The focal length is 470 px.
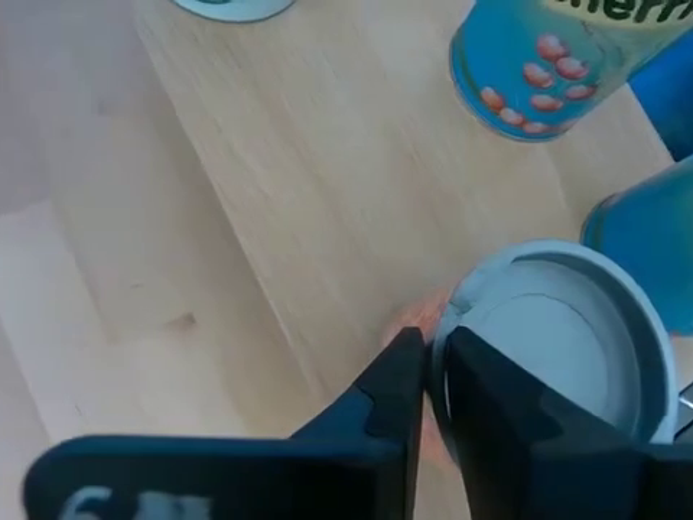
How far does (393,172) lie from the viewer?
184 millimetres

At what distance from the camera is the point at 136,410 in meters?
0.28

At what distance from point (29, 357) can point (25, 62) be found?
0.19m

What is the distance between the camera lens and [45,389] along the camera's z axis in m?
0.28

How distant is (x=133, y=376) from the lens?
11.35 inches

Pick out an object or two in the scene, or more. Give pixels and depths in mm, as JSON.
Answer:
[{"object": "blue can", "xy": [537, 65], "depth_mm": 156}]

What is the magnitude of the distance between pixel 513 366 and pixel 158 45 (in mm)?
173

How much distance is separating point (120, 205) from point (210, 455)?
30.9 centimetres

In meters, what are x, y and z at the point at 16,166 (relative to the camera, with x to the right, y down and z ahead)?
(-0.203, -0.057, 0.306)

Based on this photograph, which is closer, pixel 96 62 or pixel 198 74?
pixel 198 74

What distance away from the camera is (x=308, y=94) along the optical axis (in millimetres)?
186

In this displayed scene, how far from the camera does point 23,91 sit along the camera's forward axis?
317 millimetres

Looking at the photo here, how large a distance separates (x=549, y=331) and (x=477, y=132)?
0.10 metres

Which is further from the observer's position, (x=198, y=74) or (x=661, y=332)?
(x=198, y=74)

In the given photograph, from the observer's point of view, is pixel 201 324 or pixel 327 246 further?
pixel 201 324

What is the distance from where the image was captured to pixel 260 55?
0.613 feet

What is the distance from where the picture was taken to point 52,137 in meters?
0.31

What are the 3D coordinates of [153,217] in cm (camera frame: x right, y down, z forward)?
(-12.3, -2.7, 31.1)
